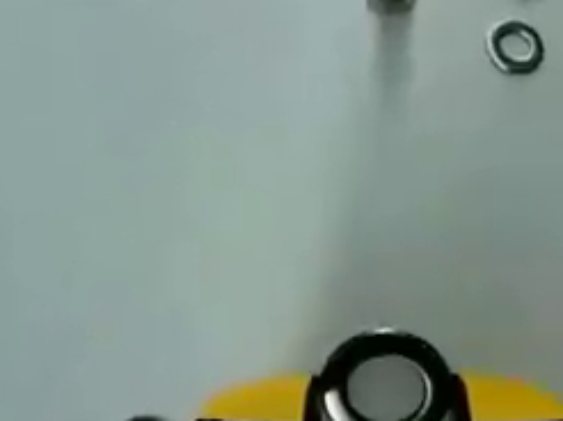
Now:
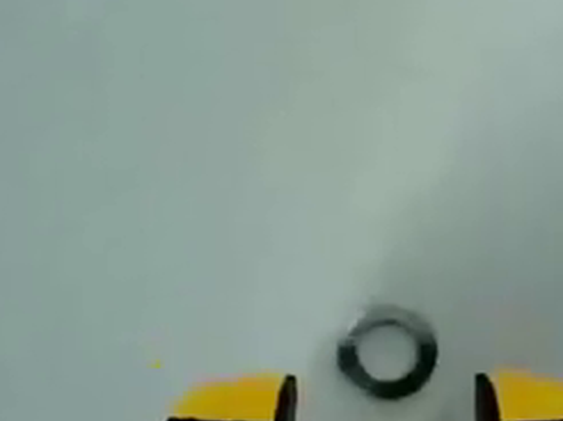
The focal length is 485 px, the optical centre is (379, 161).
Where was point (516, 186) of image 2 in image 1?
[229, 244]
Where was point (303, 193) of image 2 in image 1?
[44, 313]
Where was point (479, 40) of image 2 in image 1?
[160, 79]
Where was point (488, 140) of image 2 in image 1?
[187, 199]
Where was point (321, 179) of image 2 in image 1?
[53, 294]
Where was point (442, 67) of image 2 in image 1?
[128, 129]
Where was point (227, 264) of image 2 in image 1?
[18, 397]
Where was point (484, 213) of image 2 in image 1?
[202, 288]
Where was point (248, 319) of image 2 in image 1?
out of view
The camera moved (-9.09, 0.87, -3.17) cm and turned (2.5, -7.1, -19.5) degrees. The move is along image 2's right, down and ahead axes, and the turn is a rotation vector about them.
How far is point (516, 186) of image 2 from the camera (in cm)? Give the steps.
In image 1: (229, 244)
Lens distortion: too large to triangulate
Depth ≈ 18.5 cm
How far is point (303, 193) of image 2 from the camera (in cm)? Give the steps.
In image 1: (44, 313)
Lens distortion: too large to triangulate
Depth ≈ 19.0 cm
